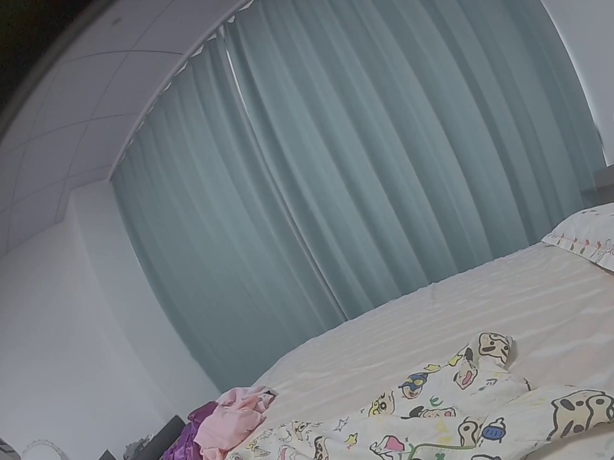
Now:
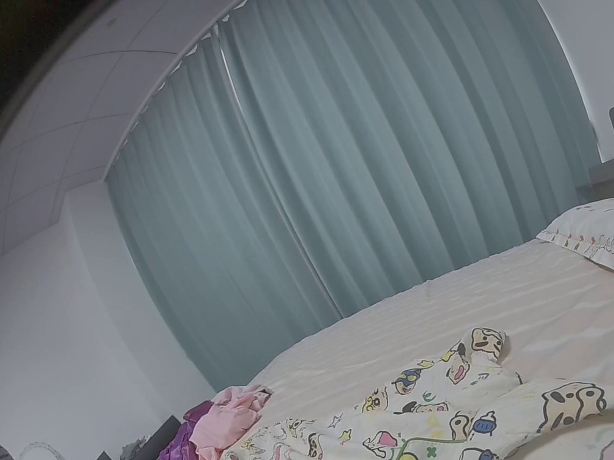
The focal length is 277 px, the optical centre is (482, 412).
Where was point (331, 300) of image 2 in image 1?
[336, 302]
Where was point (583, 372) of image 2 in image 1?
[590, 378]
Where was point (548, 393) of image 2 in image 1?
[557, 400]
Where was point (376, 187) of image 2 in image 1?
[382, 189]
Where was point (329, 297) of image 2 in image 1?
[334, 299]
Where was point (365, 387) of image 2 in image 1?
[371, 390]
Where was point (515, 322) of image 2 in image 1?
[522, 326]
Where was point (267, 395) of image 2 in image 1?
[272, 396]
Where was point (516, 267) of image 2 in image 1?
[521, 271]
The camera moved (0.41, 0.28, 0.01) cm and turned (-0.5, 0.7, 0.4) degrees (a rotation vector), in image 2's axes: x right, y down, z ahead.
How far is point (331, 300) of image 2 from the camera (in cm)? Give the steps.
Match in image 1: (336, 302)
Lens distortion: too large to triangulate
Depth ≈ 148.7 cm
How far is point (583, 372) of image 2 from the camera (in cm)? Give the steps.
Match in image 1: (590, 378)
Lens distortion: small
With the camera's turn undone = (590, 378) rotated by (0.5, -0.7, -0.4) degrees = (586, 375)
Parallax in x = 586 − 583 = 3 px, too small to triangulate
Depth ≈ 23.4 cm
